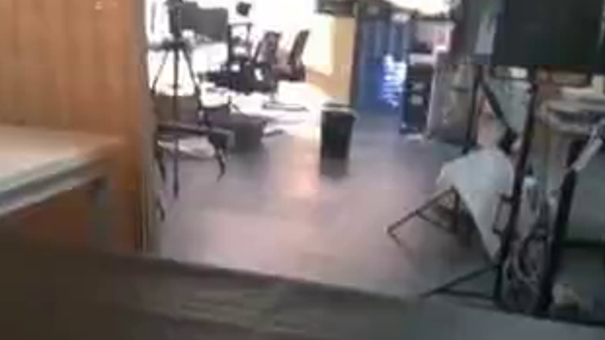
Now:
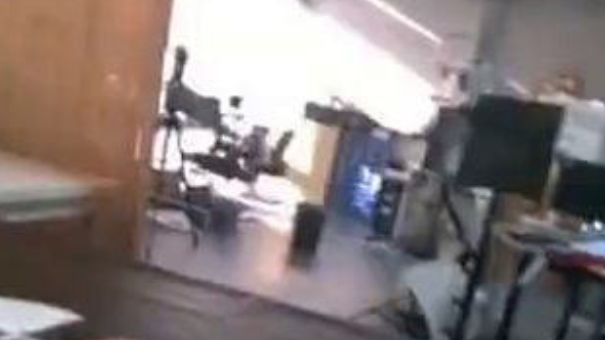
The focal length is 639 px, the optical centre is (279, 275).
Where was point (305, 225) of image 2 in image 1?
[333, 131]
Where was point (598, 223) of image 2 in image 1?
out of view
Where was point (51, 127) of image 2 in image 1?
[44, 86]
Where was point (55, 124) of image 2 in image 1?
[47, 81]
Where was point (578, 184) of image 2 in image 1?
out of view
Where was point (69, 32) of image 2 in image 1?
out of view
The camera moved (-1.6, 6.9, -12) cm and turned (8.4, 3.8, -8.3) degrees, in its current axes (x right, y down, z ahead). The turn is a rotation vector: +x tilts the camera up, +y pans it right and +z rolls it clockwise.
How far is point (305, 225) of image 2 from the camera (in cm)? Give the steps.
In image 1: (333, 131)
Lens distortion: small
Without the rotation = (333, 131) rotated by (-8.4, -3.8, 8.3) degrees = (303, 233)
Parallax in y = 233 - 225 = 8 px, too small to triangulate
Depth ≈ 615.2 cm
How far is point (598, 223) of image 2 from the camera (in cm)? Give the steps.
In image 1: out of view, so can't triangulate
Depth ≈ 423.7 cm
